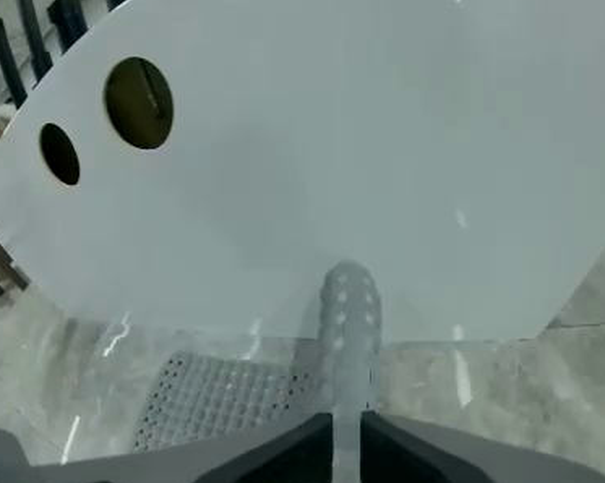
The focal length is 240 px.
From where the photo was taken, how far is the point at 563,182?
172 mm

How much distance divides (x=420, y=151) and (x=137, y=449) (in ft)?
2.228

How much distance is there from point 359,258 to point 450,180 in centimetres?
14.6

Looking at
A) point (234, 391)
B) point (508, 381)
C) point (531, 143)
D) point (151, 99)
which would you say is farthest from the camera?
point (234, 391)

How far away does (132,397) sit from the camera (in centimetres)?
44.6

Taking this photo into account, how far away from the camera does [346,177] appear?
25.2 cm

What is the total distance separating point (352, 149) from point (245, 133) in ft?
0.350

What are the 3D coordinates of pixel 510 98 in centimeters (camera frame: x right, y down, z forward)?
(16.6, -13.4, 15.7)

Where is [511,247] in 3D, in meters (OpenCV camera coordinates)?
(0.252, -0.005, 0.237)

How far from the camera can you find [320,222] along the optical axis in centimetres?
29.4

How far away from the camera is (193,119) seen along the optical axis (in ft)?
0.818

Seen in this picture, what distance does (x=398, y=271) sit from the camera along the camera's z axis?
311mm

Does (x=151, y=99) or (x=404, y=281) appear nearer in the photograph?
(x=151, y=99)

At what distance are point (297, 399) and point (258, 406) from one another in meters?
0.075

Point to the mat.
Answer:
[344,368]

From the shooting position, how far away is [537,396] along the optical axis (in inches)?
9.86

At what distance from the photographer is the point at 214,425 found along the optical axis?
1.203 feet

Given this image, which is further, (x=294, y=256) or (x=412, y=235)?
(x=294, y=256)
